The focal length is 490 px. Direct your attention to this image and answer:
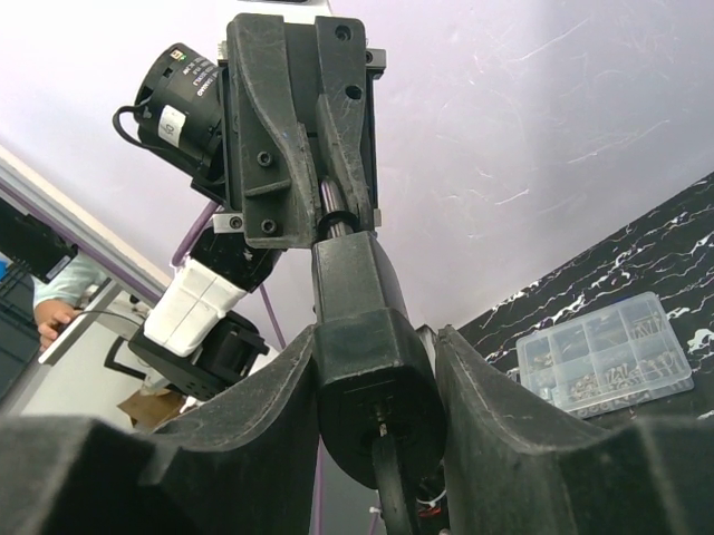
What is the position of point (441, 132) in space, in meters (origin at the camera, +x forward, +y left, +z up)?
(0.724, -0.128, 0.204)

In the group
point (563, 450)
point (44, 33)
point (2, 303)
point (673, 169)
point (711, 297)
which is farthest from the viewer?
point (2, 303)

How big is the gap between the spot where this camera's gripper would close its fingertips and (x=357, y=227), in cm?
3.3

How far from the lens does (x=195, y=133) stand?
0.290 m

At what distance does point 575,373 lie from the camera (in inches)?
24.30

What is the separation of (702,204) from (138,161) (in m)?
0.849

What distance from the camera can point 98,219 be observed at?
0.775 meters

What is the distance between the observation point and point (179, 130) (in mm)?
292

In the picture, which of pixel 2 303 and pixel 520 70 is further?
pixel 2 303

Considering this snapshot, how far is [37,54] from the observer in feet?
2.127

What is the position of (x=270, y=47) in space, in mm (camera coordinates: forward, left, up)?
(206, 36, 93)

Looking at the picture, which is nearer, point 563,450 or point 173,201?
point 563,450

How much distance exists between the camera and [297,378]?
0.330ft

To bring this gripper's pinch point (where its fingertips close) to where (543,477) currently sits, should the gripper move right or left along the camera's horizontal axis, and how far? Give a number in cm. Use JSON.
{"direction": "right", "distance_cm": 1.7}

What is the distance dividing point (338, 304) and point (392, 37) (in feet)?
2.025

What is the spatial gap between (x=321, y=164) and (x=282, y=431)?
0.119 meters

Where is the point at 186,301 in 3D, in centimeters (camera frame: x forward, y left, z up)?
(45.6, 15.6, -3.1)

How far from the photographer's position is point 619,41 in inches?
25.84

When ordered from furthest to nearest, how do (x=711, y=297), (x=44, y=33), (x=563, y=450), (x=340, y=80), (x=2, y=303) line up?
(x=2, y=303) > (x=44, y=33) > (x=711, y=297) > (x=340, y=80) > (x=563, y=450)

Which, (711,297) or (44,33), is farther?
(44,33)

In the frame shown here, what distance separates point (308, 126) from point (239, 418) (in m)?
0.142

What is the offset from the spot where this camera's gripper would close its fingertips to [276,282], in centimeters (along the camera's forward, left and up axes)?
(71.6, 14.3, -0.7)

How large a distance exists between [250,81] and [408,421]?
151 millimetres

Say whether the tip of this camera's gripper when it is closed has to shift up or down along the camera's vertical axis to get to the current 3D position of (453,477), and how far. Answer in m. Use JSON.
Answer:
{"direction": "down", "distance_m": 0.028}

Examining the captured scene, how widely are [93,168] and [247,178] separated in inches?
24.83

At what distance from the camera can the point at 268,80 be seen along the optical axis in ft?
0.654

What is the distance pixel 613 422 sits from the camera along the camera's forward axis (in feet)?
1.888
